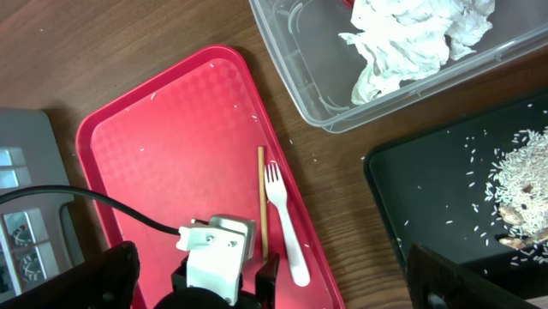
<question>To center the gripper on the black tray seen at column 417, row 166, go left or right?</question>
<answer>right</answer>
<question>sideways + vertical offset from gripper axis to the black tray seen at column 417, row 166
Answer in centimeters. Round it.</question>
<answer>17 cm right, then 8 cm down</answer>
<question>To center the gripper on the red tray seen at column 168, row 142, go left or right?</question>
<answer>left</answer>
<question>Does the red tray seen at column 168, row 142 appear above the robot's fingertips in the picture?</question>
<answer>yes</answer>
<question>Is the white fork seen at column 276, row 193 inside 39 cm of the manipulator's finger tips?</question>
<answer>yes</answer>
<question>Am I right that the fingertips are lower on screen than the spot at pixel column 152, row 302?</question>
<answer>no</answer>
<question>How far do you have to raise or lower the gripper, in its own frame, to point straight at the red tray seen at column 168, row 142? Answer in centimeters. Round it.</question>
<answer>8 cm down</answer>
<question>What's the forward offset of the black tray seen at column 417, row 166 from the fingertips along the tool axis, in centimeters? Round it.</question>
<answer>21 cm</answer>
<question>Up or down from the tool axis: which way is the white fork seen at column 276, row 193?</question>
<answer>down</answer>
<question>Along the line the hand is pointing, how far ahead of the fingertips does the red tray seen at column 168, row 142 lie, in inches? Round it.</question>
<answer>12 in</answer>
